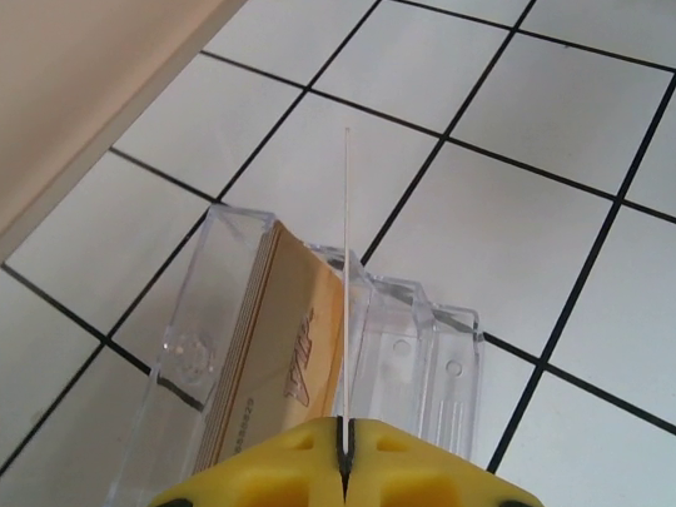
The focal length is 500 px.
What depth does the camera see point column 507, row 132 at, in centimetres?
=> 28.7
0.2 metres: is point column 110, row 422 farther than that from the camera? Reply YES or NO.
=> YES
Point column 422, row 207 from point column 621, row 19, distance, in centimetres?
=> 18.6
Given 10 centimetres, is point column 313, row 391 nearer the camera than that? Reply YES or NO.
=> NO
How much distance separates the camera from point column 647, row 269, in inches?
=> 9.3
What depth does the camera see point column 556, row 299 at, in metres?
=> 0.236
